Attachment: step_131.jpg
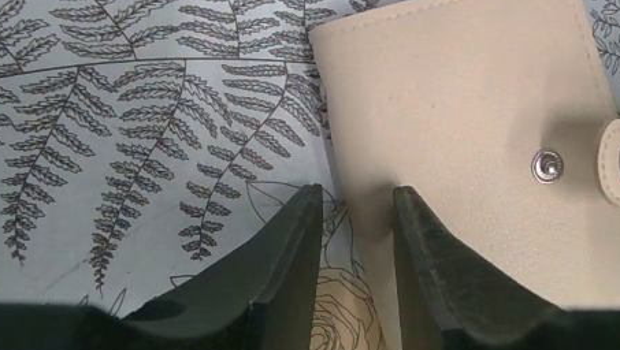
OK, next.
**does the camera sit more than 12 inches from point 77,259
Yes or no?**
No

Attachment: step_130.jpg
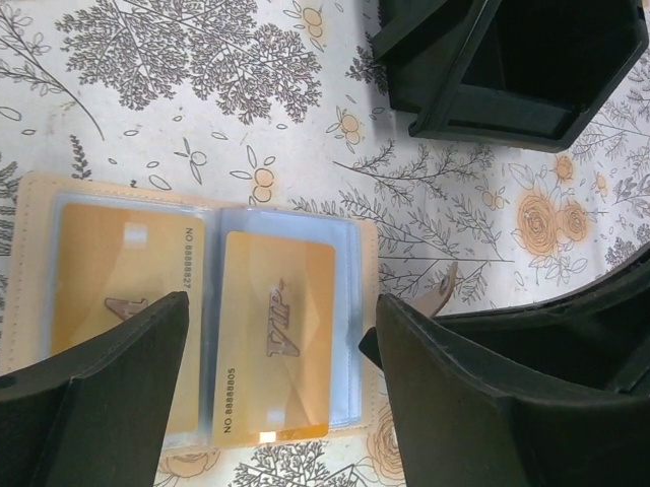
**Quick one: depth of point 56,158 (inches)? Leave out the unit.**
6.3

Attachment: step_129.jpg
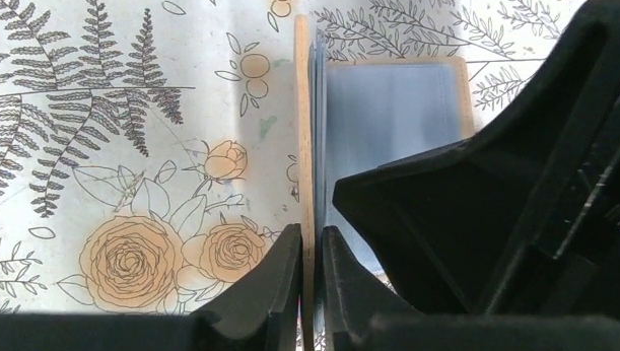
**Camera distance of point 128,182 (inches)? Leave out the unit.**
7.1

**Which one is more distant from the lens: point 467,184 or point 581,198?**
point 467,184

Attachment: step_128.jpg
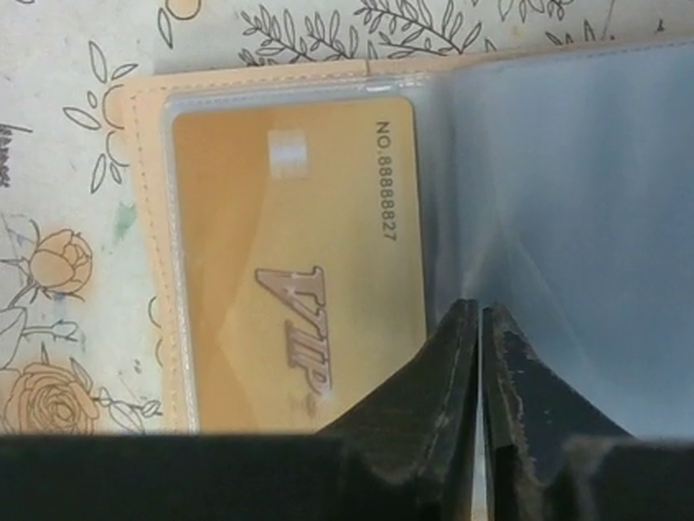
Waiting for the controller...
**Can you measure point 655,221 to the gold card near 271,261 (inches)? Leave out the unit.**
3.2

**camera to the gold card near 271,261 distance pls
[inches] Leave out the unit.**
6.3

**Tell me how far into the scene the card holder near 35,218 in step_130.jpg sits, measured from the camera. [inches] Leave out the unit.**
6.0

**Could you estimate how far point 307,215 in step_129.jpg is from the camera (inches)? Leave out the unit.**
5.1

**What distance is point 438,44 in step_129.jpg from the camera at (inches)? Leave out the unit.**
8.5

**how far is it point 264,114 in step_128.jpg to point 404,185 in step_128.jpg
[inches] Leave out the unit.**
1.3

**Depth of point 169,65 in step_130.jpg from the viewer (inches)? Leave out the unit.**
7.4

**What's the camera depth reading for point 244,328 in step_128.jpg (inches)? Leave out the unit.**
6.5

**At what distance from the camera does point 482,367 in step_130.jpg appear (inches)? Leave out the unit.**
3.4

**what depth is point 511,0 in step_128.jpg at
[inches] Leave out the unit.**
5.7

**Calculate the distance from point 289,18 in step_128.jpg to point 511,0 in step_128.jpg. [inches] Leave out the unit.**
2.0

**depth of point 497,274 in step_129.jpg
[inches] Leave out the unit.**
3.8

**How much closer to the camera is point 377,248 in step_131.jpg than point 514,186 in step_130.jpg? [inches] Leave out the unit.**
5.6

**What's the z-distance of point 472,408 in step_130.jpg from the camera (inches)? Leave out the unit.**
3.0

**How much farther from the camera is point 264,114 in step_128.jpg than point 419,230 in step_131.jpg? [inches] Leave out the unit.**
1.7

